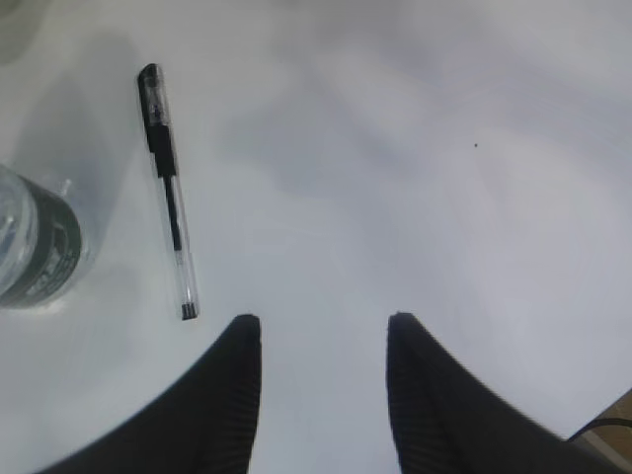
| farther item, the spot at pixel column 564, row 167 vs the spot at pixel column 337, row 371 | the spot at pixel column 564, row 167 |
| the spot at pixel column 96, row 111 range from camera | 286 millimeters |
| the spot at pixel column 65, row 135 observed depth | 281 millimeters |
